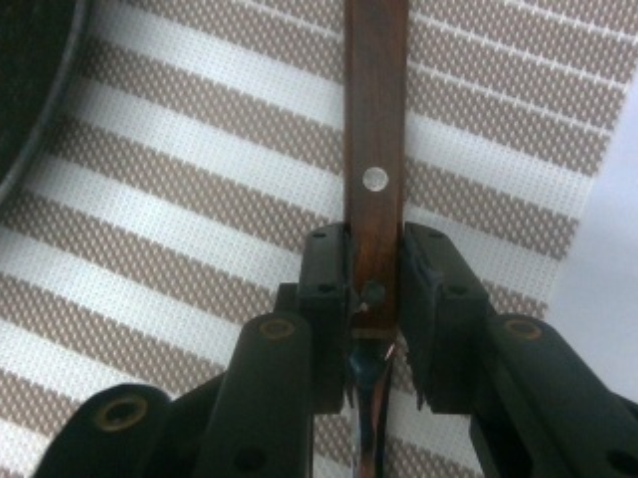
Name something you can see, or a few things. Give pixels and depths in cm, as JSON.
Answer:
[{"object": "wooden-handled utensil", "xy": [373, 150], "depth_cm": 9.0}]

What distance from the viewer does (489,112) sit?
110 mm

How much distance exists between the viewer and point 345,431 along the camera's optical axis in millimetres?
100

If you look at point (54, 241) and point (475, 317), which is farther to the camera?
point (54, 241)

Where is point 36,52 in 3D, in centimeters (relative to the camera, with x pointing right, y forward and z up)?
(-6.2, 9.7, 4.1)

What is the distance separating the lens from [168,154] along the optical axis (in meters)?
0.11

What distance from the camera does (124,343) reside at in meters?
0.11

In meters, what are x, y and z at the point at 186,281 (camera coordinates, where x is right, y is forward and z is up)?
(-0.034, 0.112, -0.011)

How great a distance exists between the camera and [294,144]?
0.11 m

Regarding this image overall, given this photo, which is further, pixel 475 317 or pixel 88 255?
pixel 88 255

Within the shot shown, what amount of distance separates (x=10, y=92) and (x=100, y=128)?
21 mm

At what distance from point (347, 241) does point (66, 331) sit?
0.257 feet

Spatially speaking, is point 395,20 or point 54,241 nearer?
point 395,20

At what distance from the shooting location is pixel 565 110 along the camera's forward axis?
0.11 m

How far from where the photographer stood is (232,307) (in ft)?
0.36

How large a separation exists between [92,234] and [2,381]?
0.146 feet

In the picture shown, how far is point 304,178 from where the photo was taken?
0.367 feet
